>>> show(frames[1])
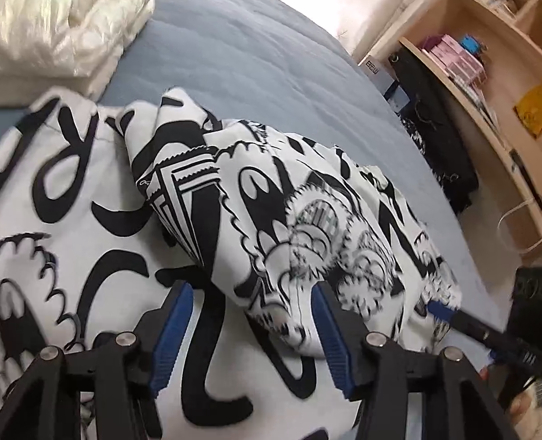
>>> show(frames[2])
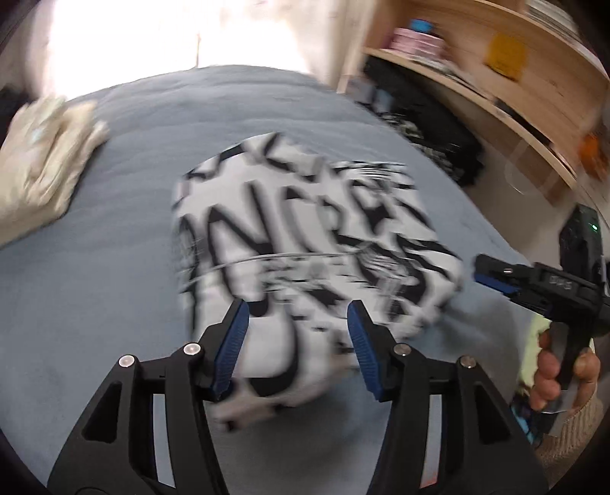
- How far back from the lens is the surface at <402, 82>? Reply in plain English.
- About 967 mm.
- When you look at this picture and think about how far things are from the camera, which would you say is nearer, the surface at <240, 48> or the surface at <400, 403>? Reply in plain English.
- The closer one is the surface at <400, 403>.
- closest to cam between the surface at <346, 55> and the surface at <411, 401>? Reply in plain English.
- Going with the surface at <411, 401>.
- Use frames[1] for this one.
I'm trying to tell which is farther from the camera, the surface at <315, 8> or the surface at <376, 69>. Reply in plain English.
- I'd go with the surface at <376, 69>.
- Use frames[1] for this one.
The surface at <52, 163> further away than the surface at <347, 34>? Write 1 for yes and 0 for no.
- 0
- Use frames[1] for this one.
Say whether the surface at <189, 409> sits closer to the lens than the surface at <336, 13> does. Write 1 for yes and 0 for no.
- 1
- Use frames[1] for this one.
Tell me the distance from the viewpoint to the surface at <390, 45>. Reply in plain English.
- It's about 1249 mm away.
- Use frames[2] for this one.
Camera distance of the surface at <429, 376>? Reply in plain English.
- Around 64 mm.
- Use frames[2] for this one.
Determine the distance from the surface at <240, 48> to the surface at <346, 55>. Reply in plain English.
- I get 663 mm.
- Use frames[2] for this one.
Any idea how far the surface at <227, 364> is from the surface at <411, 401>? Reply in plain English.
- Close to 70 mm.
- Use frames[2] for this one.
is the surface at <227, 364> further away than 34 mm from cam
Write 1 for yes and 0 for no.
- 1
